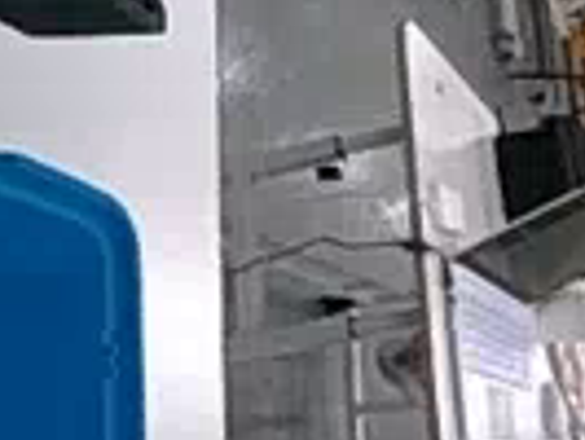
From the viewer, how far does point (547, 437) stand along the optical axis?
5.059 feet

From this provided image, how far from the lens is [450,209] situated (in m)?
1.27

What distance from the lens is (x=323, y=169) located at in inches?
55.33

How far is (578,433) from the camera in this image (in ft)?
5.70

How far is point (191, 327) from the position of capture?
0.61m

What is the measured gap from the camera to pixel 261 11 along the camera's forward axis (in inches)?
99.60

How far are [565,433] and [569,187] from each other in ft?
1.54

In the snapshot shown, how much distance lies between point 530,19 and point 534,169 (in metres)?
3.91

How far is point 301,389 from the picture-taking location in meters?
2.37

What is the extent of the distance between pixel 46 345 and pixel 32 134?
12.8 cm

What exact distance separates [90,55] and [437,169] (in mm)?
771

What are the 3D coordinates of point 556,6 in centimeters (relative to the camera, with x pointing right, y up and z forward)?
(159.4, 129.6, 567.0)

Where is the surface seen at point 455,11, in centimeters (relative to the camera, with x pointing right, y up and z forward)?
(70.4, 89.1, 409.3)

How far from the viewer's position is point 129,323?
442mm

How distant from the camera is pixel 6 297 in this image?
456 mm

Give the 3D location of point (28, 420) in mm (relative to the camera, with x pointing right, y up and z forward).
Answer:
(-108, -86, 437)
